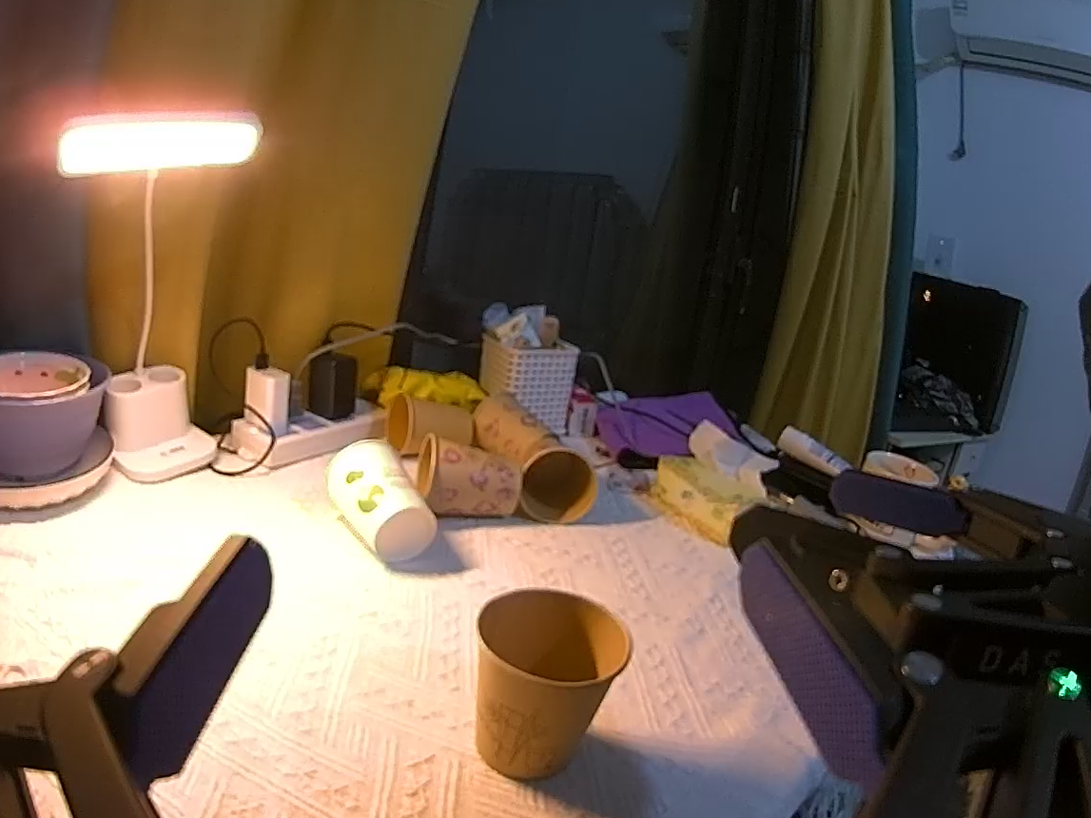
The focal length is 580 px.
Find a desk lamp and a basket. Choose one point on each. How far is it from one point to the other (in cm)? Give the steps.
Desk lamp: at (153, 434), depth ≈ 48.0 cm
Basket: at (539, 374), depth ≈ 71.3 cm
Difference in the image plane ≈ 38.1 cm
Depth difference = 71.3 - 48.0 = 23.3 cm
Total distance = sqrt(difference in the image plane^2 + depth difference^2) = sqrt(38.1^2 + 23.3^2) = 44.7 cm
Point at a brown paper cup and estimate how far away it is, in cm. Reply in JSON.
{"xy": [550, 649], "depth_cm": 27.9}
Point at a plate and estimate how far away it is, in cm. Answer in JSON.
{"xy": [79, 481], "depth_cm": 36.8}
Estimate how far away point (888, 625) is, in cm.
9.3
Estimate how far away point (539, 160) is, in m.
0.97
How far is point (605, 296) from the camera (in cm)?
120.4
